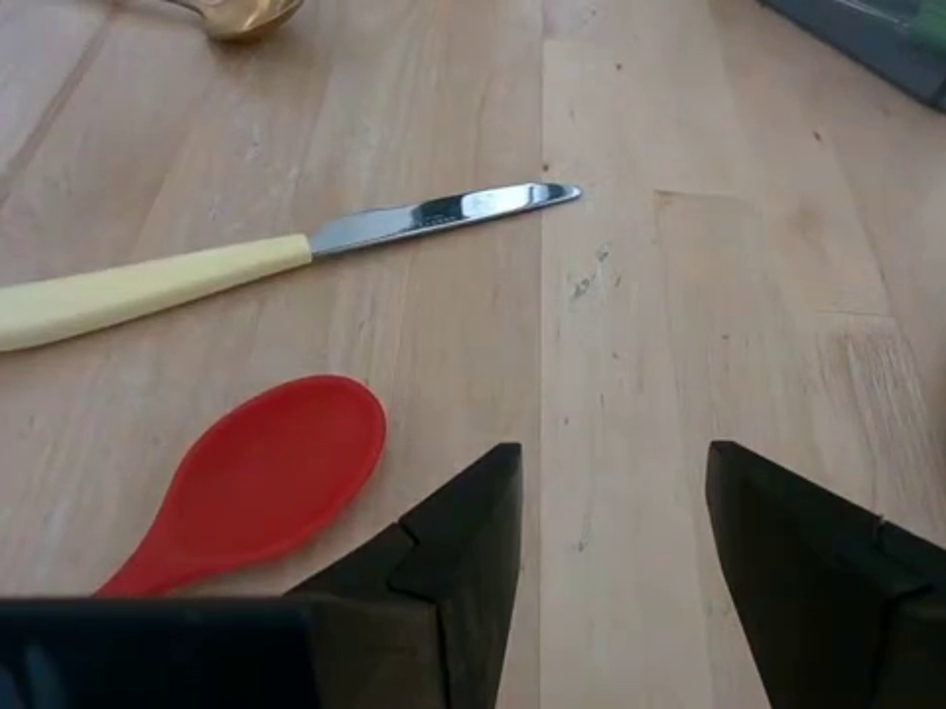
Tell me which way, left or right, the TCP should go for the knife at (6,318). left
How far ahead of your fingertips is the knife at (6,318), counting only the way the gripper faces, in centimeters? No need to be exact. 8cm
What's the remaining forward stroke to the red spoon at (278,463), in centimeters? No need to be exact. 5cm
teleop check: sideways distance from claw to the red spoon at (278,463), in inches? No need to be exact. left 3in
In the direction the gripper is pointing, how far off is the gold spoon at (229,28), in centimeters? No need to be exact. 20cm
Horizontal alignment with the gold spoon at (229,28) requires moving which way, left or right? left
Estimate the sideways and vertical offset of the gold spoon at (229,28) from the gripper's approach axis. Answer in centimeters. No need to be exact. left 15cm; up 9cm
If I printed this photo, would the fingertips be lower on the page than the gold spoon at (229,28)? yes
